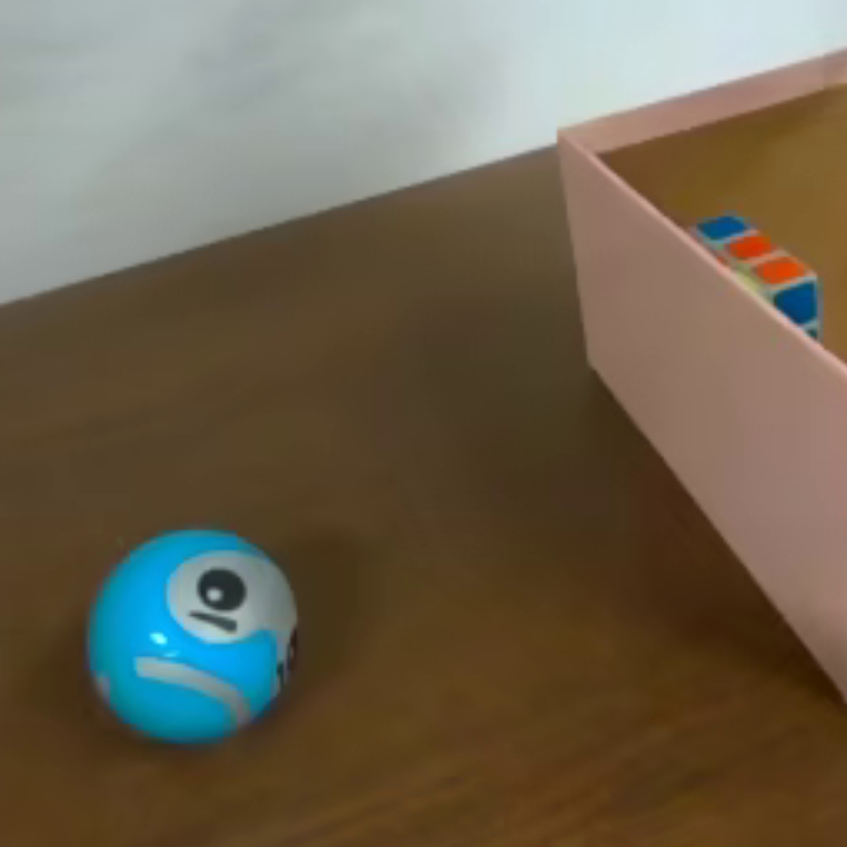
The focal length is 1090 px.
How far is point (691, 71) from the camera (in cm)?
64.6
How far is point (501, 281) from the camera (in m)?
0.519
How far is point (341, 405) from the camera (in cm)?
45.7
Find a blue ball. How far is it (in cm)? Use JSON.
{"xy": [191, 608], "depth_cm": 28.8}
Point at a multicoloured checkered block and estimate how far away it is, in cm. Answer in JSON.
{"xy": [791, 278], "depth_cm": 36.5}
